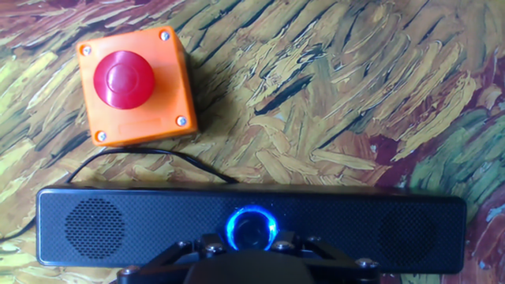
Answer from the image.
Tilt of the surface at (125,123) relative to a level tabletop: 5 deg
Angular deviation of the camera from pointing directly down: 2 deg
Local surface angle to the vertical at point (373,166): 90 deg
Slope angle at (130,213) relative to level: 2 deg
